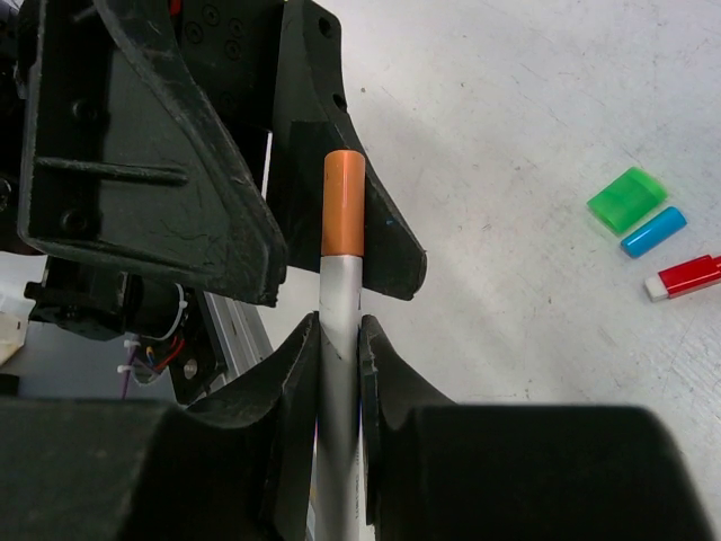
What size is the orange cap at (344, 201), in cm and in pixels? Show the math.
Actual size ≈ 3.1 cm
Edge pixels: (342, 253), (346, 150)
Size in the image = √((346 − 342)² + (253 − 150)²) = 103 px
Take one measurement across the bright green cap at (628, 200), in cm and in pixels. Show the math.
Actual size ≈ 2.4 cm
Edge pixels: (614, 182), (641, 216)
Size in the image = √((641 − 614)² + (216 − 182)²) = 43 px
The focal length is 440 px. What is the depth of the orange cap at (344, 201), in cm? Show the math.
Depth = focal length × actual size / size in the image = 440 × 3.1 / 103 = 13.2 cm
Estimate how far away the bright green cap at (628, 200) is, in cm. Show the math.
Depth = focal length × actual size / size in the image = 440 × 2.4 / 43 = 24.6 cm
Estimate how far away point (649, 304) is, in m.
0.233
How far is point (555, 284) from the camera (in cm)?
26.4
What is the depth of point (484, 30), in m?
0.349
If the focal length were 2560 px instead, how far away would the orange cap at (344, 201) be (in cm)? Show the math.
Depth = focal length × actual size / size in the image = 2560 × 3.1 / 103 = 77.0 cm
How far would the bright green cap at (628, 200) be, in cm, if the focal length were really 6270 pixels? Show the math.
Depth = focal length × actual size / size in the image = 6270 × 2.4 / 43 = 350.0 cm
